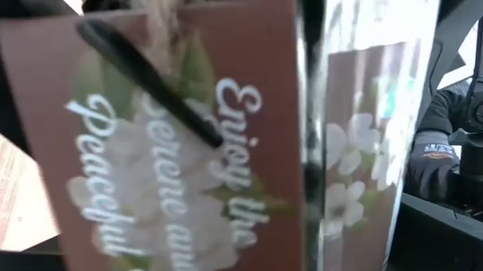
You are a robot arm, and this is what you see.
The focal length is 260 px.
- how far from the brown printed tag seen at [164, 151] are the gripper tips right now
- 2.8 inches
